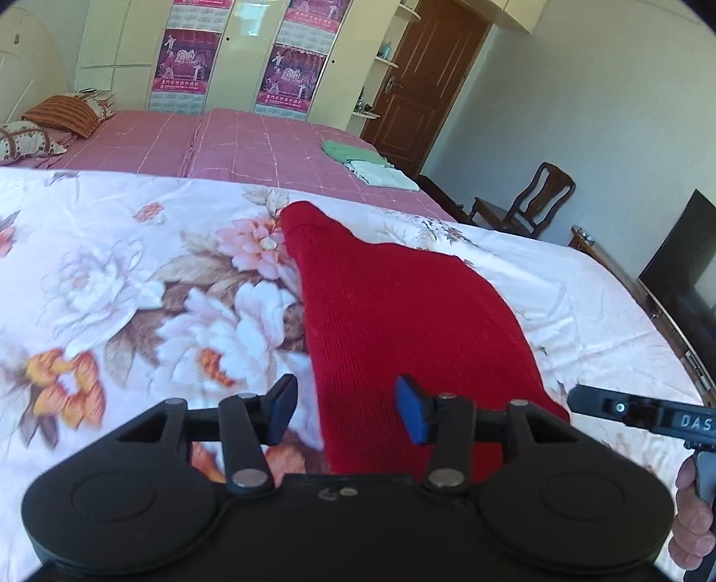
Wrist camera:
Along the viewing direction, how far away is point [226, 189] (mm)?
I'd estimate 315 mm.

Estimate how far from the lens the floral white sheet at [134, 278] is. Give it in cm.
That's 20.1 cm.

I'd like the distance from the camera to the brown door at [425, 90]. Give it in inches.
I'd say 102.7 in.

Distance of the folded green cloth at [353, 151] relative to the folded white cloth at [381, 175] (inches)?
They're about 9.6 in apart.

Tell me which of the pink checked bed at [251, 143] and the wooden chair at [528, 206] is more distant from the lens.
the wooden chair

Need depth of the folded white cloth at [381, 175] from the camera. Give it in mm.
1273 mm, roughly.

